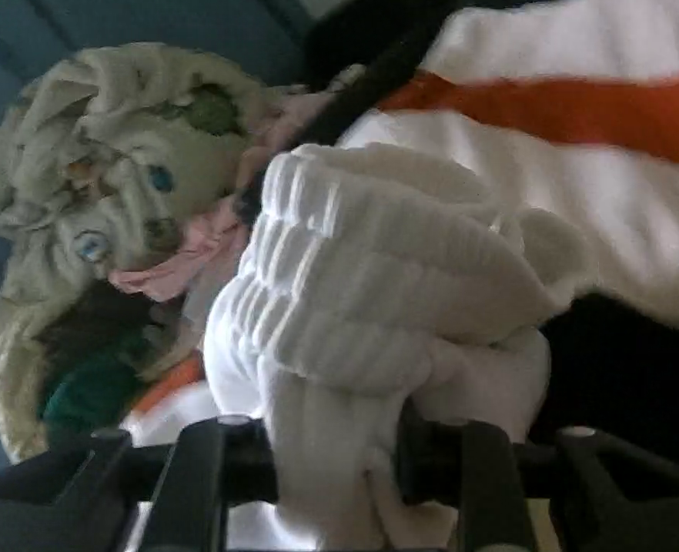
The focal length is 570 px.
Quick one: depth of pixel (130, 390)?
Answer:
110.9 cm
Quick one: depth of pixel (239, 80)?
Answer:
118.3 cm
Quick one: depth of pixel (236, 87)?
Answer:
117.9 cm
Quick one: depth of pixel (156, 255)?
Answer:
111.9 cm
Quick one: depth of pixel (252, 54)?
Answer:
166.9 cm
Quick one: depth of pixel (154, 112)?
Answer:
110.5 cm
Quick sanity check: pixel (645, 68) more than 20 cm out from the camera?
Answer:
yes
